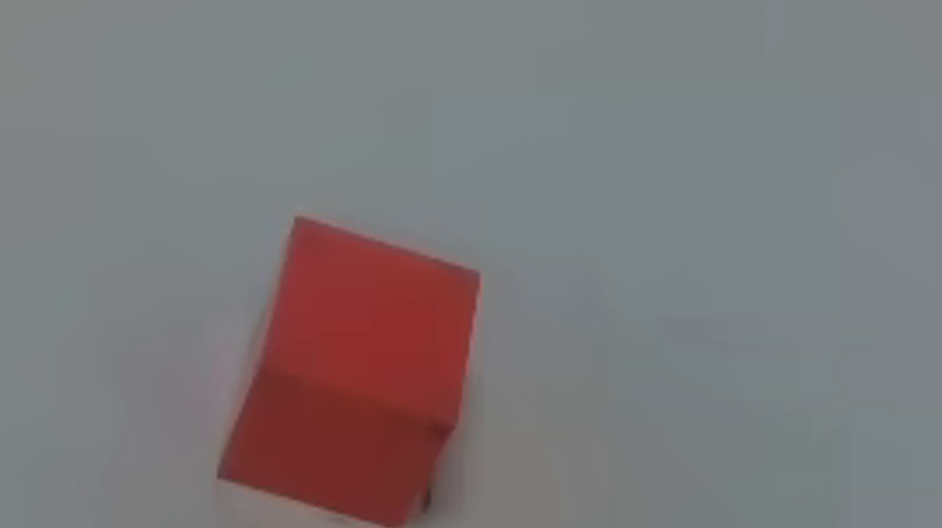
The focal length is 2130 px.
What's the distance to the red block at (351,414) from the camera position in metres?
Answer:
0.405m
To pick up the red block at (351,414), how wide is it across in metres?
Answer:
0.040m
